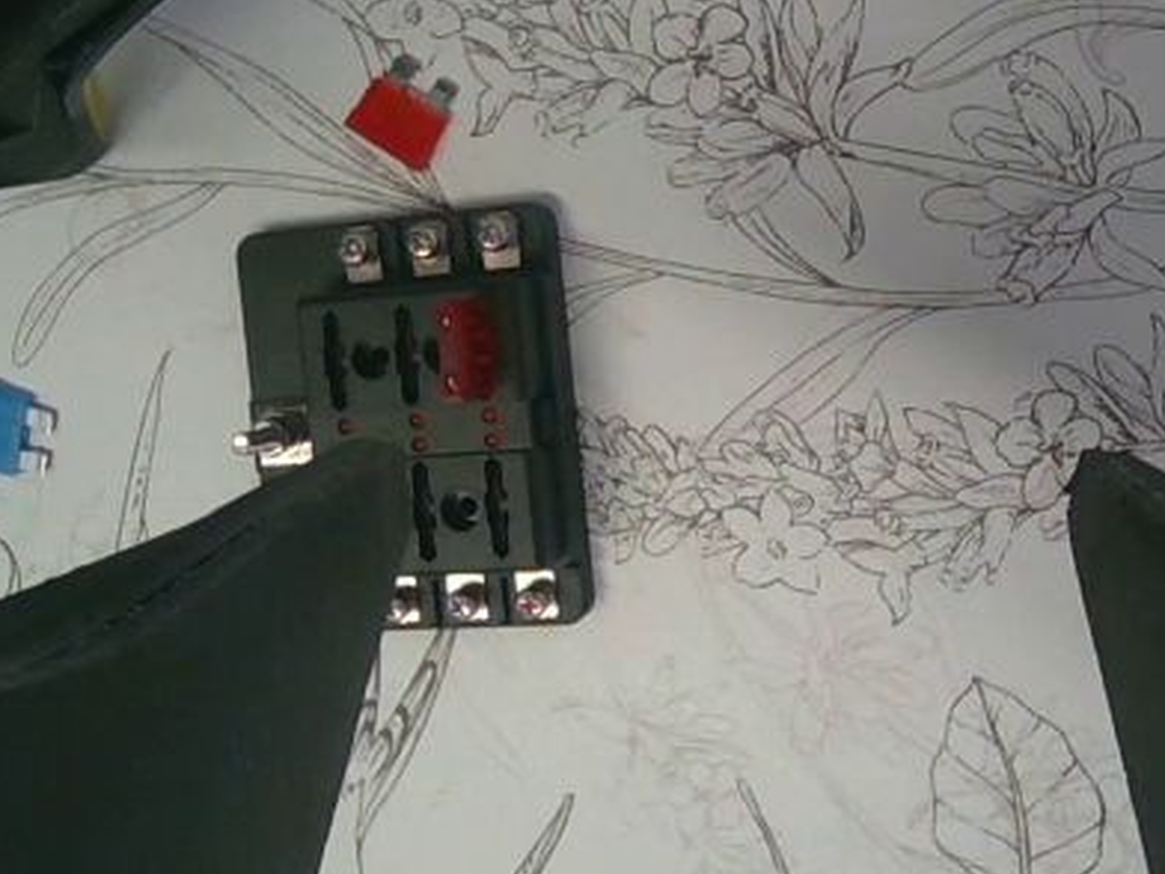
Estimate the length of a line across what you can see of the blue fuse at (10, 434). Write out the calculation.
True size: about 1.9 cm
Edge pixels: (3, 474), (18, 389)
Size in the image = sqrt((18 - 3)^2 + (474 - 389)^2) = 86 px
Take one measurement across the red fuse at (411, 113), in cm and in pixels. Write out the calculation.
True size: about 1.8 cm
Edge pixels: (370, 87), (443, 133)
Size in the image = sqrt((443 - 370)^2 + (133 - 87)^2) = 86 px
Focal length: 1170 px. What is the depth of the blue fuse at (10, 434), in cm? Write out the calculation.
Depth = focal length * true size / size in the image = 1170 * 1.9 / 86 = 25.8 cm
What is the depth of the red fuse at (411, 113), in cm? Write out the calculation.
Depth = focal length * true size / size in the image = 1170 * 1.8 / 86 = 24.5 cm
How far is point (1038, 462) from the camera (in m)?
0.221
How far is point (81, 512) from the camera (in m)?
0.262
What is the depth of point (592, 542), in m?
0.239
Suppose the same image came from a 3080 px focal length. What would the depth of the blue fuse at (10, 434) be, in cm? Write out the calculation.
Depth = focal length * true size / size in the image = 3080 * 1.9 / 86 = 68.0 cm
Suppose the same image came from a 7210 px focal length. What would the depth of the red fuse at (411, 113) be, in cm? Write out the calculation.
Depth = focal length * true size / size in the image = 7210 * 1.8 / 86 = 150.9 cm
